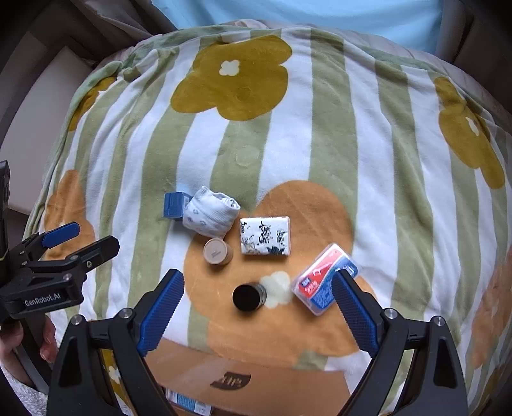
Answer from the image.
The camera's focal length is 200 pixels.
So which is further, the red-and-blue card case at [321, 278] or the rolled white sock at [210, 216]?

the rolled white sock

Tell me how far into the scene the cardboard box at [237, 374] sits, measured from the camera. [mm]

192 mm

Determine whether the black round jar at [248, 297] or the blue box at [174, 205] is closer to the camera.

the black round jar

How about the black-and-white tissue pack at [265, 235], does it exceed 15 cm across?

no

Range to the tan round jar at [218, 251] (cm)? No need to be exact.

25 cm

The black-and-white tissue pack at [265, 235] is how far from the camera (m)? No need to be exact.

0.24 m

